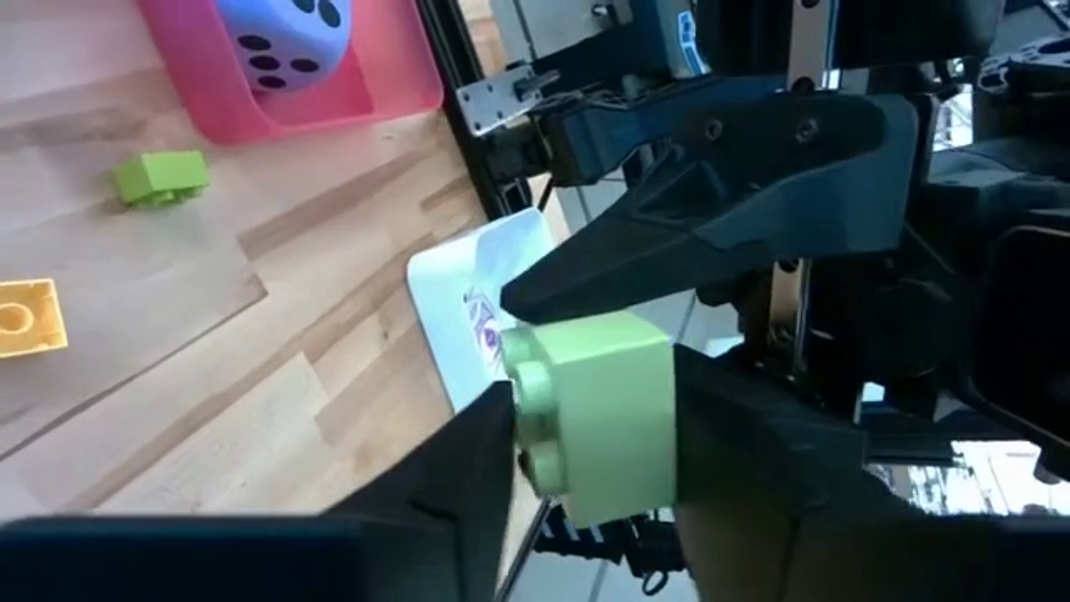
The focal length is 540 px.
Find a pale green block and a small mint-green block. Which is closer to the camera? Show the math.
Pale green block: pixel (589, 365), depth: about 8.2 cm
Small mint-green block: pixel (161, 178), depth: about 28.1 cm
Comparison: 8.2 < 28.1
Closer: pale green block
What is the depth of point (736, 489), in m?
0.07
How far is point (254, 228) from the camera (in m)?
0.36
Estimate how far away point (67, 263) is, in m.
0.27
